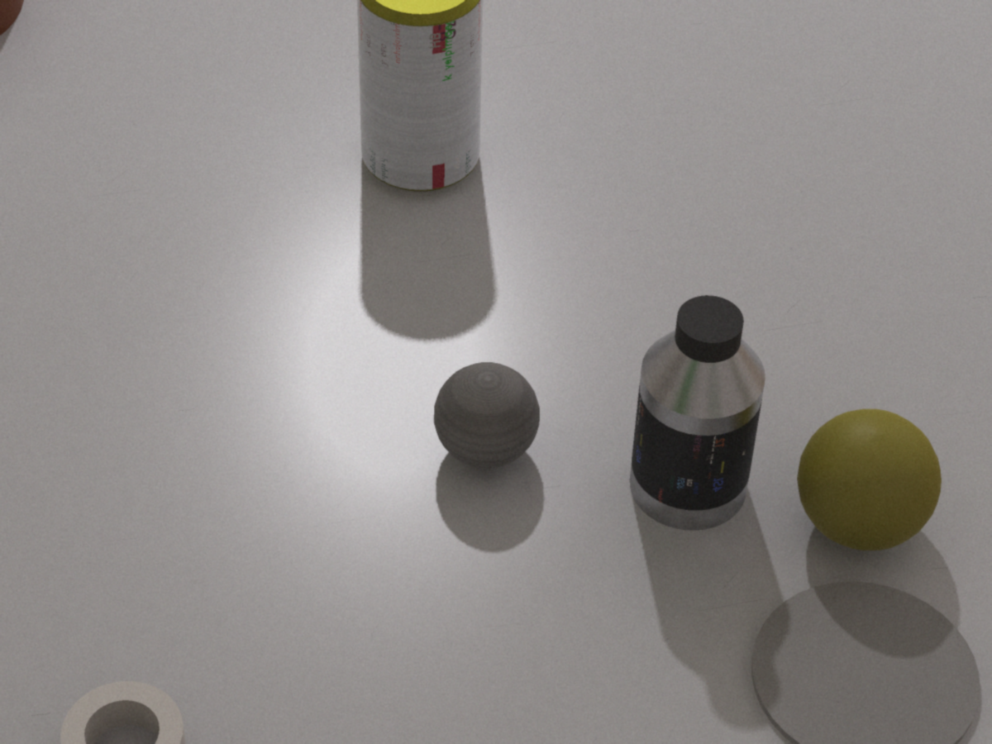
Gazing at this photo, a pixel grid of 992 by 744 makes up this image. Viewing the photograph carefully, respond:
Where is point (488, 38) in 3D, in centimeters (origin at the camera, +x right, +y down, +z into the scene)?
(-0.5, -19.8, 130.3)

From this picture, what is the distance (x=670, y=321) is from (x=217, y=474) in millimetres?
252

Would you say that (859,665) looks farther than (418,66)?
No

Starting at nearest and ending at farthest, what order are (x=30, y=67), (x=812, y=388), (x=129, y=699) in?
(x=129, y=699)
(x=812, y=388)
(x=30, y=67)

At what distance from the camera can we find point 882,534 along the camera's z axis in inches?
39.68

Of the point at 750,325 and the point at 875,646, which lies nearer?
the point at 875,646

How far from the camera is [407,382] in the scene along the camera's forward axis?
111.2 centimetres

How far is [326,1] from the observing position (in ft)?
4.34

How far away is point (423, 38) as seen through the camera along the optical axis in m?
1.13

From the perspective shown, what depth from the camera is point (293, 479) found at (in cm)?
106.6

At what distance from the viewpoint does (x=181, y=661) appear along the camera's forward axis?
3.253 feet

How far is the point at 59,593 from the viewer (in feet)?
3.33

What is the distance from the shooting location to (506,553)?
1.04 meters

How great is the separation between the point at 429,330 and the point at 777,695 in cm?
27.8

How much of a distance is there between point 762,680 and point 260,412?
0.29m

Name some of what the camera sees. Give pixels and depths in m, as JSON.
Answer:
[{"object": "ball", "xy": [486, 415], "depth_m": 1.037}, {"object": "bottle", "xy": [697, 418], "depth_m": 0.992}]

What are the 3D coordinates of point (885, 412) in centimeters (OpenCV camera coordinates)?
(18.2, 1.9, 102.3)

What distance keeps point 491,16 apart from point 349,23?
85 mm
